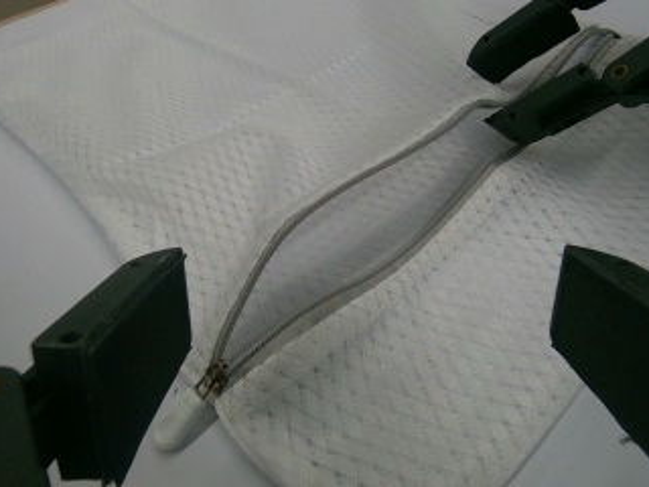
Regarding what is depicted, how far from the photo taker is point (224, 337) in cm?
15.0

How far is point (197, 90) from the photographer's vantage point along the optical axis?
10.04 inches

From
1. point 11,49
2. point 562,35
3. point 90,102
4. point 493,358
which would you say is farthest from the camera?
point 11,49

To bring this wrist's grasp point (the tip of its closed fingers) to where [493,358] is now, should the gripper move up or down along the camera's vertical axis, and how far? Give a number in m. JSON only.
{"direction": "down", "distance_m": 0.028}

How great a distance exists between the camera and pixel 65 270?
178mm

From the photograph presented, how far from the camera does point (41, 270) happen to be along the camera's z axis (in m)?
0.179

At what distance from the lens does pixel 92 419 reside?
6.4cm

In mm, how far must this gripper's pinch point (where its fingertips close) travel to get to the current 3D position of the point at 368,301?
39

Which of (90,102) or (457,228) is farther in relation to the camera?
(90,102)

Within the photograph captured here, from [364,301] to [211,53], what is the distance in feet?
0.694

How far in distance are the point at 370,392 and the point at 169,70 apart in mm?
236

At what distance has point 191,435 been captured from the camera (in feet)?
0.431

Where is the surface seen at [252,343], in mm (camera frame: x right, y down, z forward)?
(-24, 34, 147)

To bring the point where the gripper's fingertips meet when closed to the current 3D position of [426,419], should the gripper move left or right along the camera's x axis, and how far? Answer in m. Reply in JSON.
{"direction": "right", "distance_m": 0.021}

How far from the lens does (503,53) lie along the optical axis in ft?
0.652

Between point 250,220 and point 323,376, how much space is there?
0.248 feet

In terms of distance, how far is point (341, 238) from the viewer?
17.4 cm

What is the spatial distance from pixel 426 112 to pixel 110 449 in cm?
19.9

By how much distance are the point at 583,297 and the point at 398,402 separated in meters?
0.064

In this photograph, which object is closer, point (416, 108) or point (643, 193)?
point (643, 193)

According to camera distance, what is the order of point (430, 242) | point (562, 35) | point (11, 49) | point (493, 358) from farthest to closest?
point (11, 49)
point (562, 35)
point (430, 242)
point (493, 358)

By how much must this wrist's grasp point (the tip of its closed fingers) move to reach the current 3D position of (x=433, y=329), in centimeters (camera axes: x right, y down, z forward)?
(2.7, 2.1, 3.2)

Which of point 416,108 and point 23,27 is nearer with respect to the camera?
point 416,108

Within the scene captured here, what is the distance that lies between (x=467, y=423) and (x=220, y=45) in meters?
0.266

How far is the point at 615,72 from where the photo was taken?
155mm

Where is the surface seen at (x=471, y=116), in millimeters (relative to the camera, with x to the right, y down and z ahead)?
(71, -61, 212)

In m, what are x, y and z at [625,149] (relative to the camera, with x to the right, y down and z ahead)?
(0.128, -0.040, 0.186)
